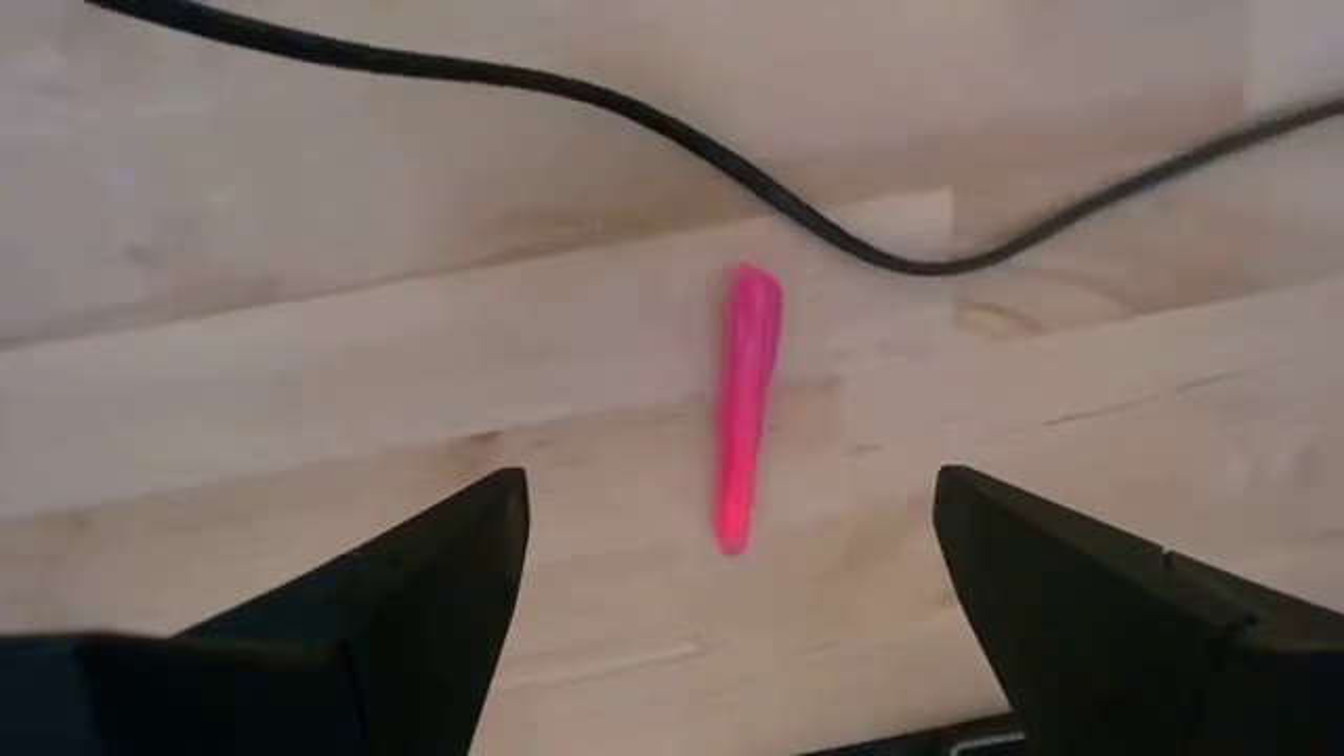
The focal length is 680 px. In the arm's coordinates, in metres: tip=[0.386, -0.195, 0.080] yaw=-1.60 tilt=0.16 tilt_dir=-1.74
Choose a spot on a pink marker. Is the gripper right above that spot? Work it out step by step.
Pink marker: pixel (748, 400)
Going straight down, the gripper lands at: (665, 343)
Offset right in the image ~ 0.021 m
Offset up in the image ~ -0.015 m
Image right, in the arm's axes = (cos(yaw), sin(yaw)) = (cos(-1.60), sin(-1.60)) = (-0.029, -1.000)
Image up, in the arm's axes = (-sin(yaw), cos(yaw)) = (1.000, -0.029)
Move = offset right * image right + offset up * image up = 0.021 * (-0.029, -1.000) + (-0.015) * (1.000, -0.029) = (-0.016, -0.021) m
Goal = tip + move = (0.386, -0.195) + (-0.016, -0.021) = (0.370, -0.216) m
Length of the move = sqrt((-0.016)**2 + (-0.021)**2) = 0.026 m
Lined up (within 0.02 m)? 0.026 >= 0.02, so no
